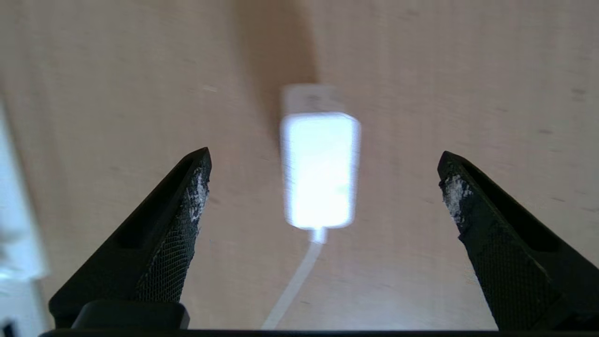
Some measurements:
distance camera pixel (500,60)
(in mm) Reply in plain English.
Somewhere near 170 mm.
distance camera the adapter at (321,169)
(in mm) Reply in plain English.
Somewhere near 115 mm.
distance camera pixel (62,59)
(in mm) Reply in plain English.
Somewhere near 158 mm.
distance camera pixel (540,147)
(in mm) Reply in plain English.
Somewhere near 181 mm.
distance camera pixel (450,40)
(in mm) Reply in plain English.
Somewhere near 166 mm.
distance camera pixel (204,296)
(in mm) Reply in plain English.
Somewhere near 190 mm.
How far is the adapter at (321,169) to pixel (500,60) (mm)? Reply in plain English.
Approximately 132 mm.
